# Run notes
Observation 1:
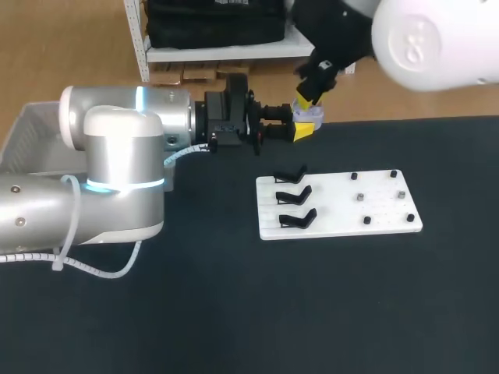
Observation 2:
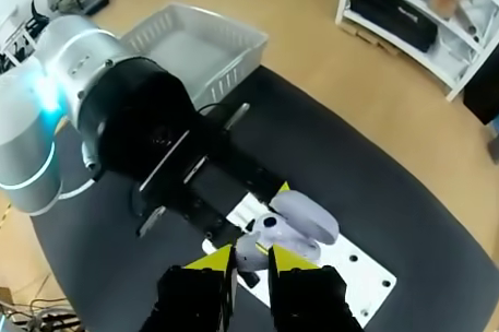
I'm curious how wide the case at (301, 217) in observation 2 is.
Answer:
20 millimeters
